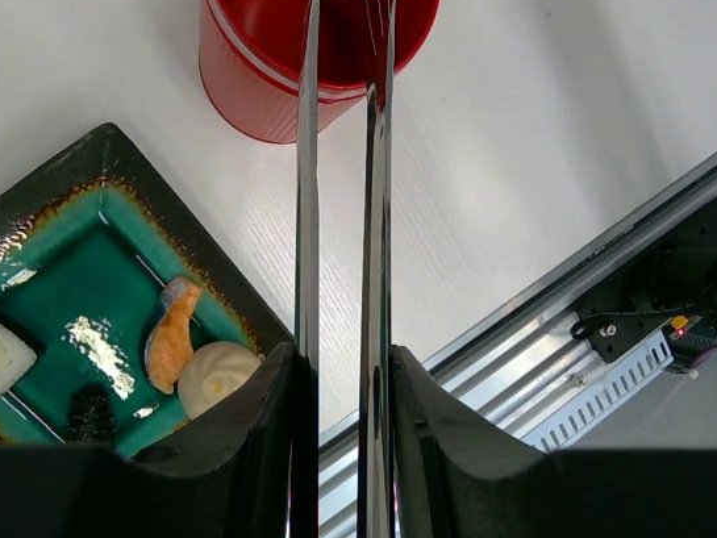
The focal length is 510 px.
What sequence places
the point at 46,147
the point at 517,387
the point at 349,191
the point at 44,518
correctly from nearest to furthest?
1. the point at 44,518
2. the point at 46,147
3. the point at 349,191
4. the point at 517,387

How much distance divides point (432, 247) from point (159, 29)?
24.6 centimetres

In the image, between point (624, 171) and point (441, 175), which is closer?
point (441, 175)

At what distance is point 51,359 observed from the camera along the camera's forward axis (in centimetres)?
32.6

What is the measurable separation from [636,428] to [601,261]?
0.569 ft

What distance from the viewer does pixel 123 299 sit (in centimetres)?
33.6

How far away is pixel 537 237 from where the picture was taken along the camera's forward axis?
43.9 cm

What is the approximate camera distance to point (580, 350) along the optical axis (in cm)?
46.2

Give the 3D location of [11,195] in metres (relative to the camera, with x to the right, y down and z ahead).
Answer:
(-0.205, -0.044, 0.300)

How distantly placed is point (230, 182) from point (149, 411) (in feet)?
0.551

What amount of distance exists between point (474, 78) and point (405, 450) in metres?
0.375

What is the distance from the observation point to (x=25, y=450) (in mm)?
34

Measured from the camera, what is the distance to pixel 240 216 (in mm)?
364

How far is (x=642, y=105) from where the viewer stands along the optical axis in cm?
46.0

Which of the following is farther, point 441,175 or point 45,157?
point 441,175

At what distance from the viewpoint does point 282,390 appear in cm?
10.7

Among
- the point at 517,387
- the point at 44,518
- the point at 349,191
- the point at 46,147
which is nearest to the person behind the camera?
the point at 44,518

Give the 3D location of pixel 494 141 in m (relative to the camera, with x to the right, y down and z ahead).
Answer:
(0.109, -0.103, 0.419)

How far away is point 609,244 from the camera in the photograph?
1.523ft

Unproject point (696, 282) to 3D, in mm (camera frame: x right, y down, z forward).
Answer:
(277, 11, 418)

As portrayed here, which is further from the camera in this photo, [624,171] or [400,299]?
[624,171]

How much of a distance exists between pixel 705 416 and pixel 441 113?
41.7cm

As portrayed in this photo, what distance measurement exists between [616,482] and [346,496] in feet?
1.352
